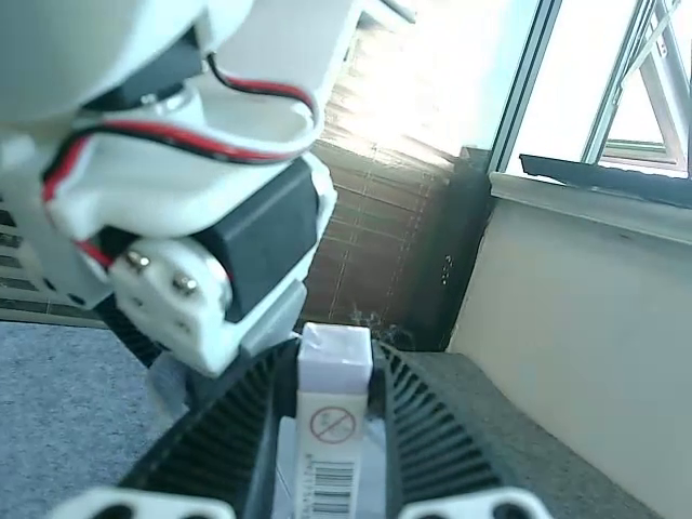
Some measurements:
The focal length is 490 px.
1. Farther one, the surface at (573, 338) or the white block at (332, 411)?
The surface at (573, 338) sits farther back.
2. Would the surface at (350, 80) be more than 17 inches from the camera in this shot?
yep
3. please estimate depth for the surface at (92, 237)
3.2 inches.
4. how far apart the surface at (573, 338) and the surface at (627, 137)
Around 30.2 inches.
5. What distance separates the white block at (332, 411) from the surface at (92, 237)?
Approximately 2.5 inches.
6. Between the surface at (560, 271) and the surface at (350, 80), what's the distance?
Close to 13.5 inches.
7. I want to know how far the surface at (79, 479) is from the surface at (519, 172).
That's roughly 21.8 inches.
